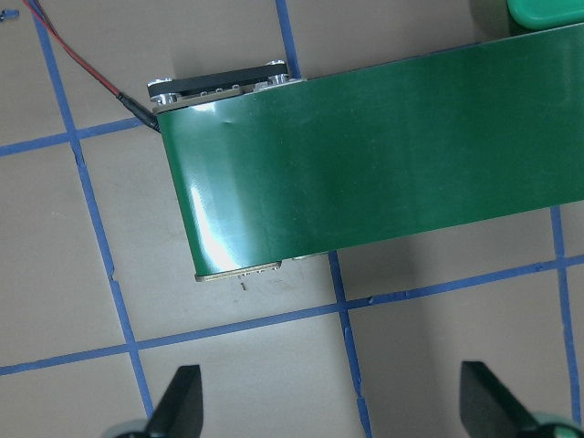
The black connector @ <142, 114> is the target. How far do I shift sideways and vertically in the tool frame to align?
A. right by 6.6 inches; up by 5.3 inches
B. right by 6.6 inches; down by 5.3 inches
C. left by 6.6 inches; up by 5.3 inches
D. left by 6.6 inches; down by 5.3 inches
C

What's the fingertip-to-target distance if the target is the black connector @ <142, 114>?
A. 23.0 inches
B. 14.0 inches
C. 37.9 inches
B

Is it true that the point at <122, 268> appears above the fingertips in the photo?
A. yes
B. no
A

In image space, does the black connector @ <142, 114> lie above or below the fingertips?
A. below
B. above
B

